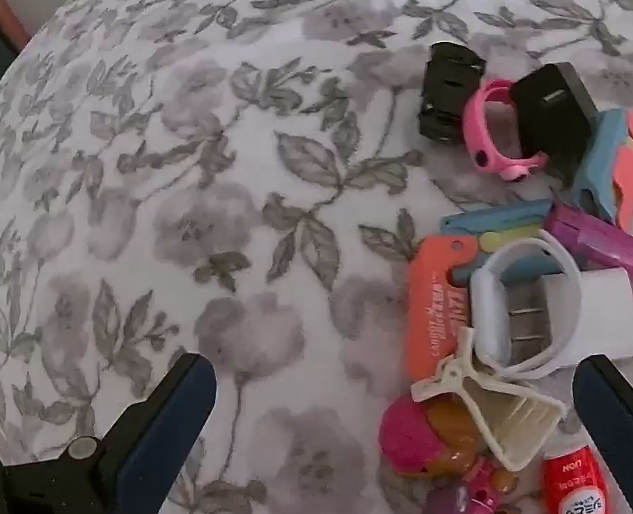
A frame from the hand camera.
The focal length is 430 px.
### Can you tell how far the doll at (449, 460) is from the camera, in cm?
14.6 centimetres

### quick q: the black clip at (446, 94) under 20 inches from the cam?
yes

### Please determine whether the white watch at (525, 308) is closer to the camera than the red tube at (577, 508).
no

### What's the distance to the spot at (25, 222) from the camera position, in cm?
32.3 centimetres

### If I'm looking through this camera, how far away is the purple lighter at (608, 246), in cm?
16.3 centimetres

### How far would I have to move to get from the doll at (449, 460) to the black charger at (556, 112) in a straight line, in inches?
6.7 inches

